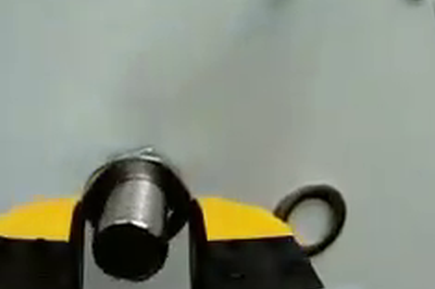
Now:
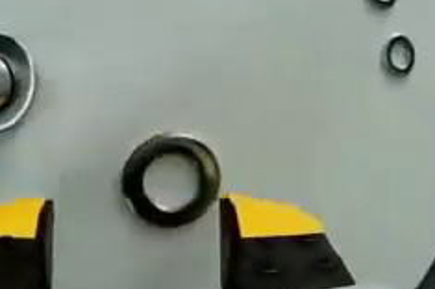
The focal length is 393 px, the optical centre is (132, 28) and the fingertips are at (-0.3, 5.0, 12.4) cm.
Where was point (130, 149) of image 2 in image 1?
[276, 204]
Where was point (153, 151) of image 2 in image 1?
[297, 198]
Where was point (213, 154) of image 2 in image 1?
[342, 192]
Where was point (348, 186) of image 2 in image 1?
out of view
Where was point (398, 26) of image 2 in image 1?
out of view
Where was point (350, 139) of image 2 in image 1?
out of view
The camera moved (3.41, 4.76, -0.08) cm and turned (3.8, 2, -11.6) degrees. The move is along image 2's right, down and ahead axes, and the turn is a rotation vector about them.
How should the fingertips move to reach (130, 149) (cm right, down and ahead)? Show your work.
Same point in image 1: (276, 204)
Lens distortion: too large to triangulate
Depth ≈ 13.8 cm
Right of the camera ≈ -0.1 cm
Down from the camera ≈ 4.4 cm
From the fingertips = (right, down, depth) - fingertips = (-0.1, 4.4, 13.8) - (-0.3, 5.0, 12.4) = (0.2, -0.6, 1.4) cm
Would closing now pinch that exact spot? maybe
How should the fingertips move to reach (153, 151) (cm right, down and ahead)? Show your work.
Same point in image 1: (297, 198)
Lens distortion: too large to triangulate
Depth ≈ 13.6 cm
Right of the camera ≈ 0.8 cm
Down from the camera ≈ 4.4 cm
From the fingertips = (right, down, depth) - fingertips = (0.8, 4.4, 13.6) - (-0.3, 5.0, 12.4) = (1.1, -0.6, 1.2) cm
Would closing now pinch that exact spot? maybe
